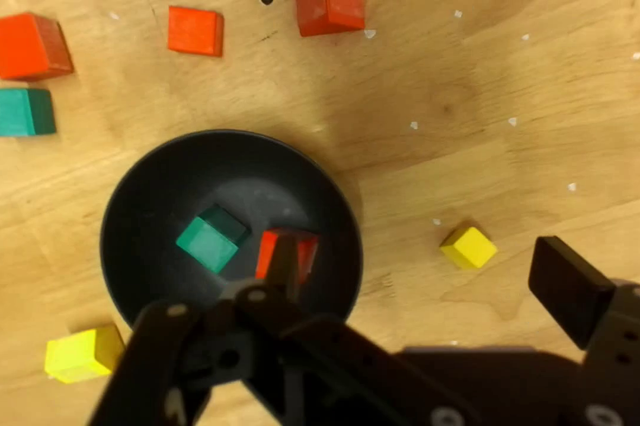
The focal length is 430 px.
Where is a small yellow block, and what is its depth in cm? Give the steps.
Location: (82, 355)
Endpoints: (78, 333), (89, 378)
Span in pixels = sqrt((89 - 78)^2 + (378 - 333)^2) = 46 px
Physical span ≈ 3.7 cm
Depth = focal length * physical span / span in pixels = 430 * 3.7 / 46 = 34.6 cm
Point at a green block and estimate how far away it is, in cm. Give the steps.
Location: (16, 108)
Endpoints: (16, 88), (18, 136)
Span in pixels = sqrt((18 - 16)^2 + (136 - 88)^2) = 48 px
Physical span ≈ 3.3 cm
Depth = focal length * physical span / span in pixels = 430 * 3.3 / 48 = 29.6 cm
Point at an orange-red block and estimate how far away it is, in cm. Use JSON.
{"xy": [24, 36], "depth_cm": 28.7}
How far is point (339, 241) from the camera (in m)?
0.312
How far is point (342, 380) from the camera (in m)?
0.079
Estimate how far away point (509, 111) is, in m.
0.320
